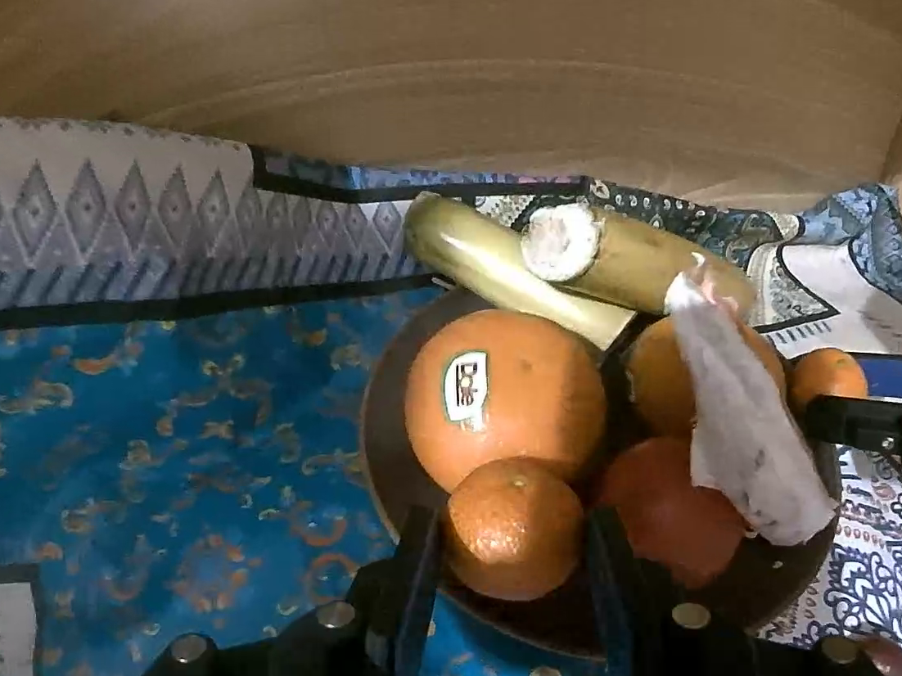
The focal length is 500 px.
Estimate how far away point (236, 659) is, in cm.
6.6
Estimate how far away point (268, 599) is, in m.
0.142
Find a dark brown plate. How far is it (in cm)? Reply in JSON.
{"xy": [762, 579], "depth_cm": 14.9}
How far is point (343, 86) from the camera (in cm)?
19.6
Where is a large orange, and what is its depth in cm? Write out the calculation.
Pixel: (498, 383)
Endpoints: (404, 406), (602, 388)
Size in the image = √((602 - 404)² + (406 - 388)²) = 199 px
Physical size ≈ 6.1 cm
Distance from the camera = focal length × physical size / size in the image = 500 × 6.1 / 199 = 15.3 cm
